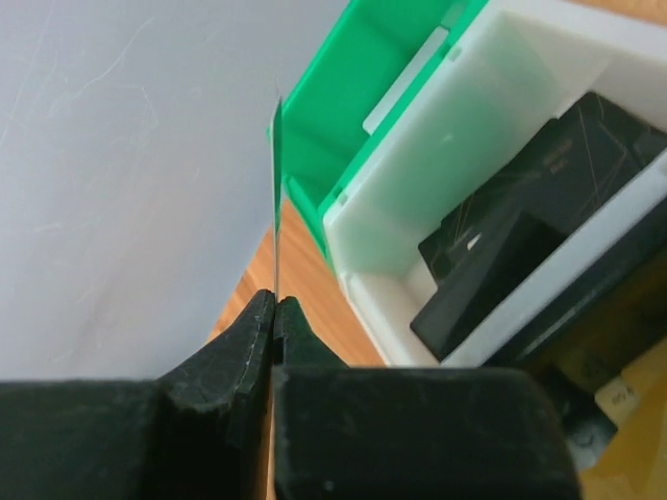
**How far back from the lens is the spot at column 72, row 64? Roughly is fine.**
345 mm

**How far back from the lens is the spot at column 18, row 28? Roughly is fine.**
318 mm

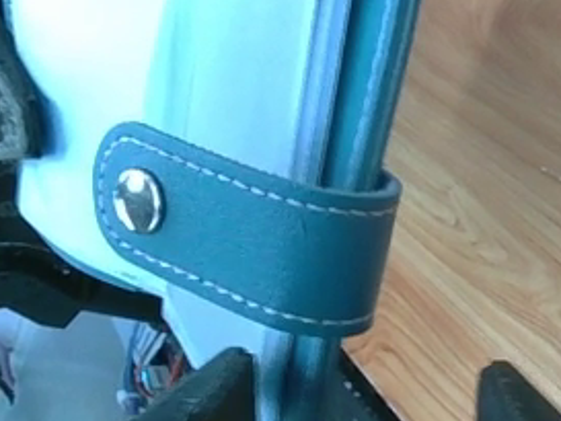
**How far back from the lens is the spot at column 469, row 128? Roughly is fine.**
365 mm

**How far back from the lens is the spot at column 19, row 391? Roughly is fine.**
826 mm

